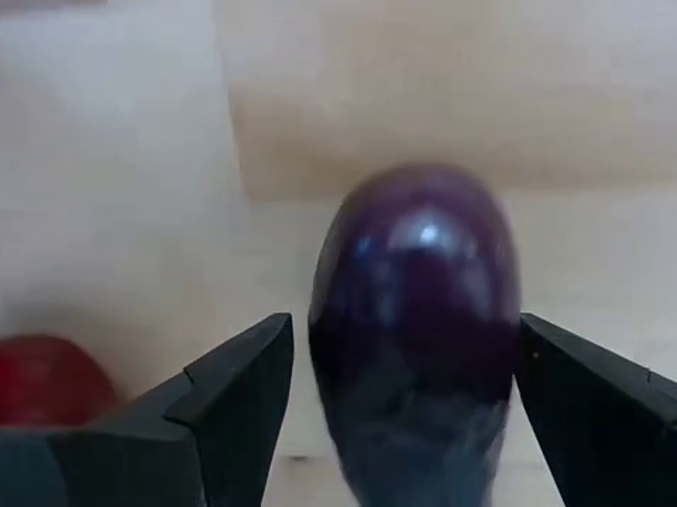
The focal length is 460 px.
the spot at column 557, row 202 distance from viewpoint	10.5 centimetres
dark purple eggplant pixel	column 415, row 331
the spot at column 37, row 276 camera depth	14.2 centimetres
